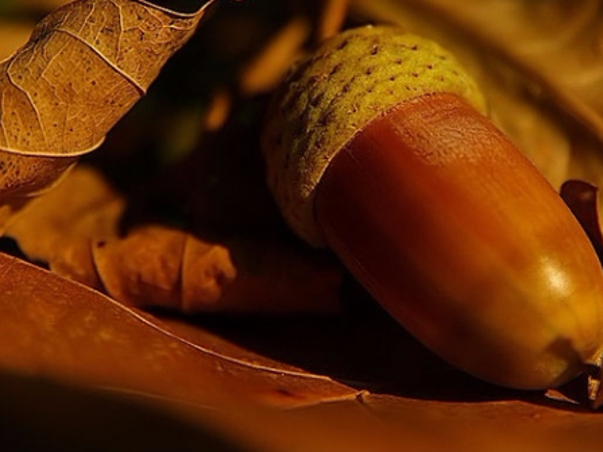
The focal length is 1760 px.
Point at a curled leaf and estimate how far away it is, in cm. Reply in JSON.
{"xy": [166, 258], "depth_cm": 13.2}
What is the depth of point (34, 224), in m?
0.135
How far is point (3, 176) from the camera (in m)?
0.128
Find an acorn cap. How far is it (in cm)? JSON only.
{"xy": [346, 107], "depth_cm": 13.0}
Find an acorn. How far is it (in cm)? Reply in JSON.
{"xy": [433, 209], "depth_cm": 12.4}
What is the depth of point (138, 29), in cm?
12.6
